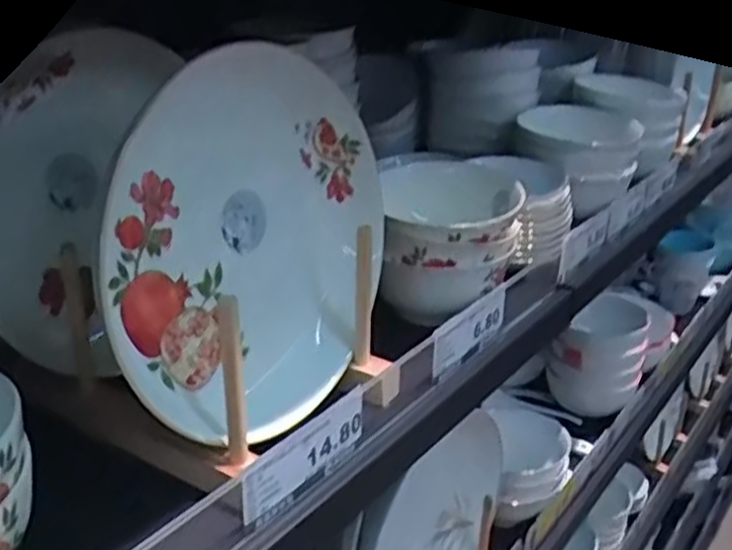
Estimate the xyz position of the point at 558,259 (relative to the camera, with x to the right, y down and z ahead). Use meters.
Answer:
(0.151, -0.012, 0.612)

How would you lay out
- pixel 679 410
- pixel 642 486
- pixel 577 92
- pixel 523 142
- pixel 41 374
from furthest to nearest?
1. pixel 679 410
2. pixel 642 486
3. pixel 577 92
4. pixel 523 142
5. pixel 41 374

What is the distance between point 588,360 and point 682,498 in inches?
31.45

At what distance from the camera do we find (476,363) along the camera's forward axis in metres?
0.504

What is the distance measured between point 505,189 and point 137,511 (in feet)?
1.046

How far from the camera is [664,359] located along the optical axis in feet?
3.432

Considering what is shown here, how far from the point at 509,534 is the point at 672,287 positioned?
539 mm

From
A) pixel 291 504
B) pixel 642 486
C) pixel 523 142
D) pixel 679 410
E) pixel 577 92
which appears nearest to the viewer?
pixel 291 504

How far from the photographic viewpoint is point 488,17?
891 mm

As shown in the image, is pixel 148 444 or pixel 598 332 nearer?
pixel 148 444

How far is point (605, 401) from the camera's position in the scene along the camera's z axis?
0.902m

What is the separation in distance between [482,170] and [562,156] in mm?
134

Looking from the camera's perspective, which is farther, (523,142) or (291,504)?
(523,142)

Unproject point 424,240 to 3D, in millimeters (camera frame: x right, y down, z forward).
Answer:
(38, -22, 497)

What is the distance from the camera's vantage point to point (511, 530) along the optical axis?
0.745 metres

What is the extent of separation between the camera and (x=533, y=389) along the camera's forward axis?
96.5 centimetres

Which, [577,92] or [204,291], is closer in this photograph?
[204,291]

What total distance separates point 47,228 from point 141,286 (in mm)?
116

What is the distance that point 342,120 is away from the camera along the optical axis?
1.482ft

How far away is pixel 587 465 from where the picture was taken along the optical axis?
0.831 m

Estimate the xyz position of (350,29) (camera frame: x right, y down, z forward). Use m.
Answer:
(-0.013, -0.209, 0.661)

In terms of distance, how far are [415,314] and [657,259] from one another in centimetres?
73.0

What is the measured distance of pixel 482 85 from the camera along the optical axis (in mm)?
736
